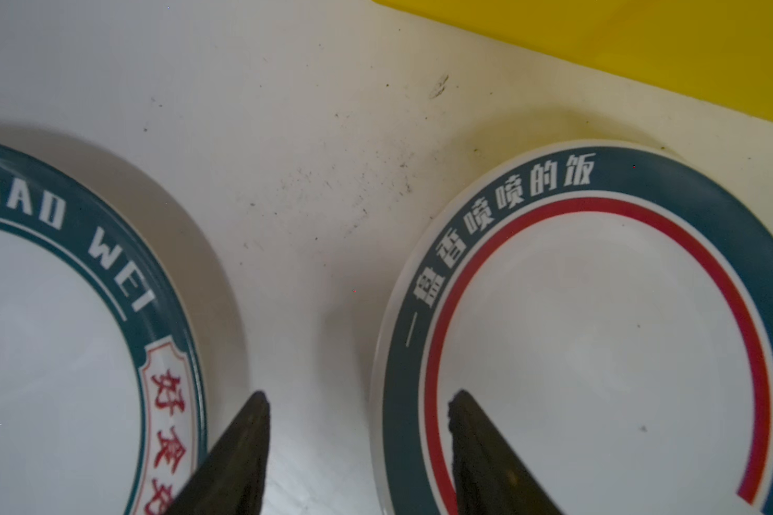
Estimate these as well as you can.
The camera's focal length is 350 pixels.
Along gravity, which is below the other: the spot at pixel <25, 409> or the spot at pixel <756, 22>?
spot at pixel <25, 409>

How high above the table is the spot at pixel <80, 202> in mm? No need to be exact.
17

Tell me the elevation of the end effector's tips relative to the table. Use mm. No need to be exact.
36

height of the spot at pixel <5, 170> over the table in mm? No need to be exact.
16

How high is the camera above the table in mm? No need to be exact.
136

